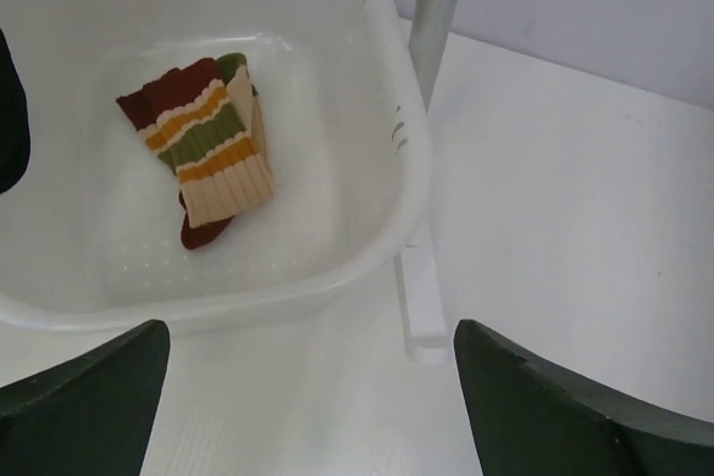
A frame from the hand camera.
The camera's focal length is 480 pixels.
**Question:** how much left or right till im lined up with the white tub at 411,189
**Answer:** right 54 mm

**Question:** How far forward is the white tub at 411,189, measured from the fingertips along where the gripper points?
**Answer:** approx. 128 mm

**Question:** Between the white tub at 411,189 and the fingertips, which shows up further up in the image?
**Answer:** the white tub at 411,189

